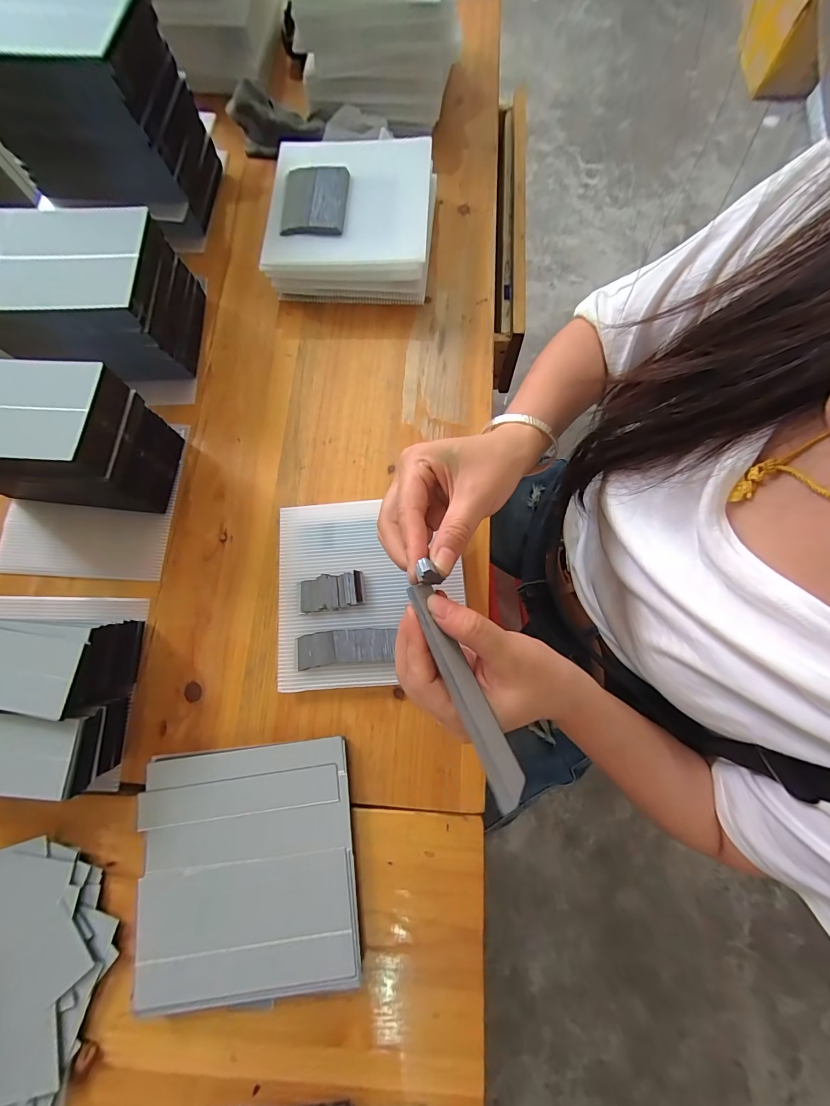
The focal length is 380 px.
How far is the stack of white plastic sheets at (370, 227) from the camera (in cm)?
40.2
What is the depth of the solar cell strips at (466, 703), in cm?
20.3
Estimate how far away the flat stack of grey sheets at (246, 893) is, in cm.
28.7
